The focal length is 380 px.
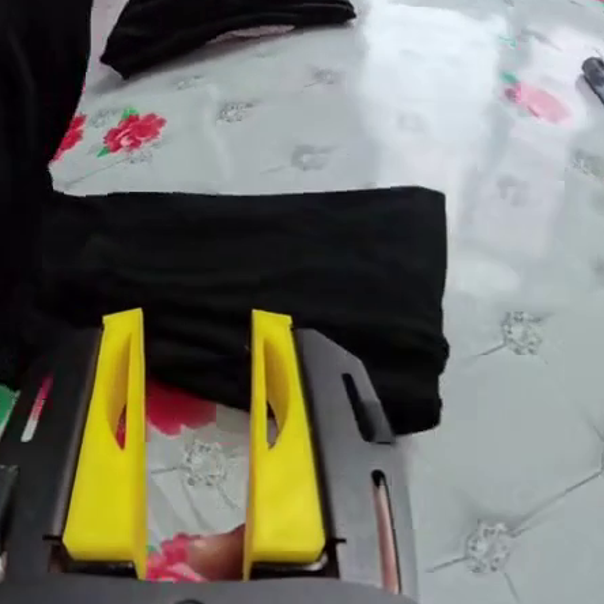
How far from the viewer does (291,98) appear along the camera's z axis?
363 millimetres

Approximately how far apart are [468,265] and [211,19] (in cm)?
42.4

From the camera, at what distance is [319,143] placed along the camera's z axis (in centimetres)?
32.6

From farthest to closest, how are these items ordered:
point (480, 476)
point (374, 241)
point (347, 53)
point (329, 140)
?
point (347, 53) → point (329, 140) → point (374, 241) → point (480, 476)

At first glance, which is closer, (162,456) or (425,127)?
(162,456)

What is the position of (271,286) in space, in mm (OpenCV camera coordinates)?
(-20, -10, 252)

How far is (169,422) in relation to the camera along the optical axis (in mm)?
218

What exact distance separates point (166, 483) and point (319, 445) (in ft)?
0.545

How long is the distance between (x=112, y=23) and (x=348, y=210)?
2.131ft

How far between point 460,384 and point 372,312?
0.069 metres

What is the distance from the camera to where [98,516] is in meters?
0.054

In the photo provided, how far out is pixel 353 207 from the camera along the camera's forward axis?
0.279 metres

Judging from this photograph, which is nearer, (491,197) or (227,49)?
(491,197)

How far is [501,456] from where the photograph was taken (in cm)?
20.3

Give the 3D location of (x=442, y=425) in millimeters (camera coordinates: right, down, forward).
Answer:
(84, 68, 213)

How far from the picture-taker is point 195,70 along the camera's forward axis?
1.356ft

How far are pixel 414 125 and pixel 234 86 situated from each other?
0.197m

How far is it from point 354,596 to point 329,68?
1.470 ft

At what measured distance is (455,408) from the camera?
0.217 metres

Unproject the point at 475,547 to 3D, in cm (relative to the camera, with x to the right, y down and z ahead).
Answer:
(10.6, 12.8, 18.1)

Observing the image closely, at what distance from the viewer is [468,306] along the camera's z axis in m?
0.246

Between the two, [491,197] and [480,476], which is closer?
[480,476]

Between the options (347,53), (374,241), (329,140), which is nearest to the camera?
(374,241)
